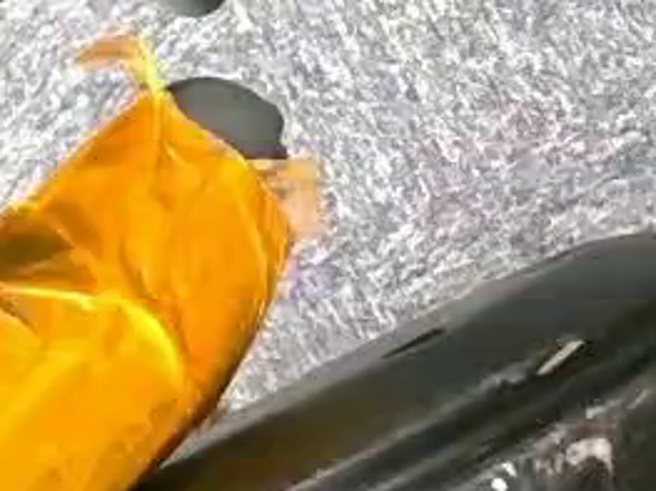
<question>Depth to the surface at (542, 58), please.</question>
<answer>roughly 93.6 centimetres</answer>
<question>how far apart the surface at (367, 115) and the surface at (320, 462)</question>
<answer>roughly 95.8 centimetres</answer>
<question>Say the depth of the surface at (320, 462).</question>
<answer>roughly 10.4 centimetres</answer>
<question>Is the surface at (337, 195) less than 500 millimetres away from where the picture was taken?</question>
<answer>no</answer>
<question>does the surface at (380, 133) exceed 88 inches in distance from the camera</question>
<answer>no</answer>
